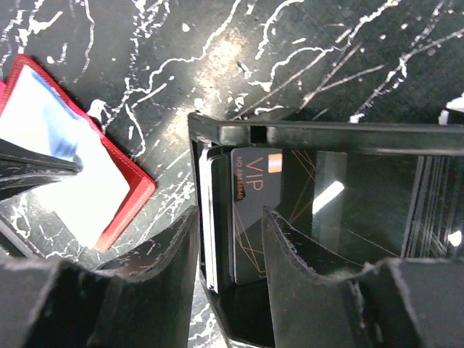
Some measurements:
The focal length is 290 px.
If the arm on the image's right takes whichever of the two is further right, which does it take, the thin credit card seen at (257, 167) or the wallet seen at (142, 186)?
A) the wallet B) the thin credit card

B)

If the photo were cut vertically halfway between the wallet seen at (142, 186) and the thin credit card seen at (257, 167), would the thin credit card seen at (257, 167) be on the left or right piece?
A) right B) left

A)

